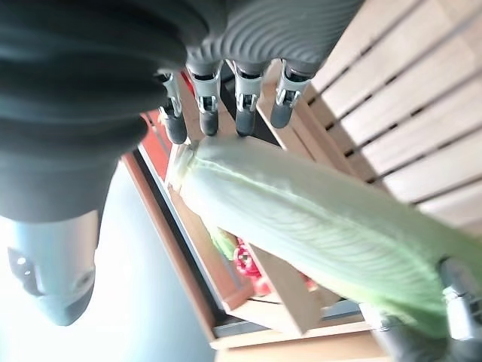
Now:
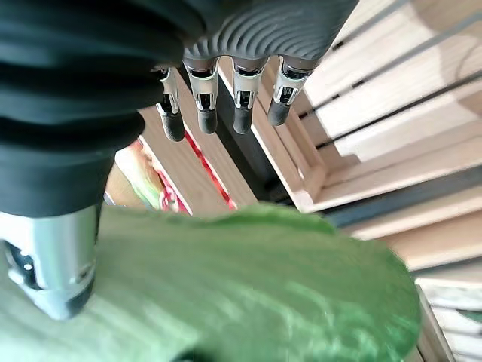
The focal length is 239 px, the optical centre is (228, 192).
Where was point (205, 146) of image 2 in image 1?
hidden
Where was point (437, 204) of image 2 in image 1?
out of view
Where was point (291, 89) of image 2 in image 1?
on the gripper
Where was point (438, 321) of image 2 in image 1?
out of view
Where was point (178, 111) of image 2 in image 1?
on the gripper
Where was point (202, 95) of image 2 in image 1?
on the gripper
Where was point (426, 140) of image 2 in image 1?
out of view
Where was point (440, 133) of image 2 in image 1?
out of view
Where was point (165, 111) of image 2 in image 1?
on the gripper
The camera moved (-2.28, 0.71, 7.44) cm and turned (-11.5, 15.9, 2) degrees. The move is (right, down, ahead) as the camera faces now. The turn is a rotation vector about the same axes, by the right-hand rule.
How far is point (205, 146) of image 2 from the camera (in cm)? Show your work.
Match in image 1: hidden, so can't triangulate
Estimated depth ≈ 43.9 cm
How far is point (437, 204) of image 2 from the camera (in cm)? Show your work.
Match in image 1: out of view, so can't triangulate
Estimated depth ≈ 35.5 cm
